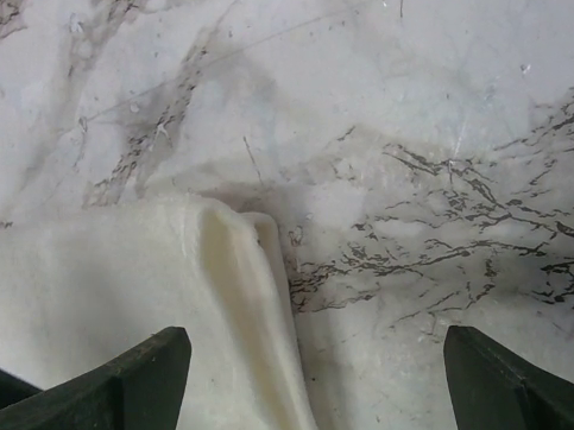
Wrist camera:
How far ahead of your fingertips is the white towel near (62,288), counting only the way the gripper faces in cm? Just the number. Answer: 8.8
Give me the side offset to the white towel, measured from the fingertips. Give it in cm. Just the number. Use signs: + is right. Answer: -14.1
